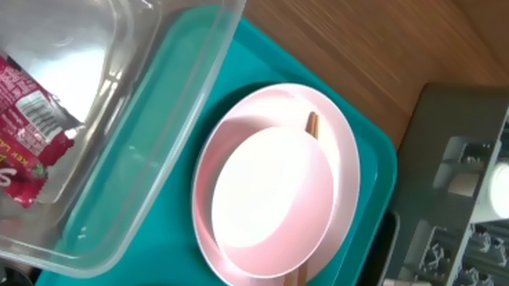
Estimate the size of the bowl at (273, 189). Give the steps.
True span ≈ 12.6 cm
Edges: (273, 127), (273, 277)
Apparent span = 277 - 127 = 150 px
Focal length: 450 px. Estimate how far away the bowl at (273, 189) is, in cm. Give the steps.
Distance = focal length · true span / apparent span = 450 · 12.6 / 150 = 37.8 cm
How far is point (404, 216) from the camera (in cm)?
47.6
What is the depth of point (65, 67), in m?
0.30
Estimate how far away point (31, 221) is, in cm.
29.2
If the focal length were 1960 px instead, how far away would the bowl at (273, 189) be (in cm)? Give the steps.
Distance = focal length · true span / apparent span = 1960 · 12.6 / 150 = 164.6 cm
